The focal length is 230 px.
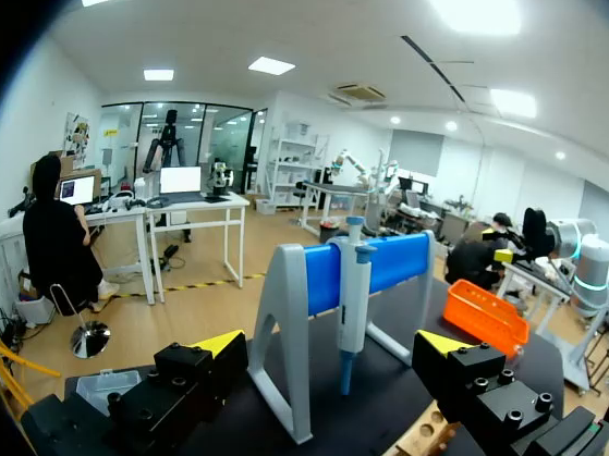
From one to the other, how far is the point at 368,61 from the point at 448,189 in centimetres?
376.9

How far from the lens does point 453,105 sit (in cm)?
284.8

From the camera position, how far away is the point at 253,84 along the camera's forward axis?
4005mm

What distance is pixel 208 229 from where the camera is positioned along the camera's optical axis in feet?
10.577

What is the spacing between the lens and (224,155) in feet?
17.650

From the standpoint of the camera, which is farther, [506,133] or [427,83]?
[506,133]

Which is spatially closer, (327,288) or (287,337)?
(287,337)

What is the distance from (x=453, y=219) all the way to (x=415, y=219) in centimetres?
175.5

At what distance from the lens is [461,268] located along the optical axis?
63.93 inches

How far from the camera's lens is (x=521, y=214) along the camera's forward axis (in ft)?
10.595

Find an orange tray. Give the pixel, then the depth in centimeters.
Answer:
(486, 316), 43.3 centimeters

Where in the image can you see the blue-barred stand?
(344,276)

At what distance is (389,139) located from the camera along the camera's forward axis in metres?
6.097

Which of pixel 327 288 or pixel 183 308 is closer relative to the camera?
pixel 327 288

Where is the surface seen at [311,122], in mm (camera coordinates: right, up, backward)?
(99, 2360, -4785)

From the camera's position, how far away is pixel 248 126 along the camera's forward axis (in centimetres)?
544.1

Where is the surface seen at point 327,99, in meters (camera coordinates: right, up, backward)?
(0.434, 2.876, -4.572)

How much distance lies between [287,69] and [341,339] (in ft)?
12.753

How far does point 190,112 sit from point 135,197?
14.167ft

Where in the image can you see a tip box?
(105,385)
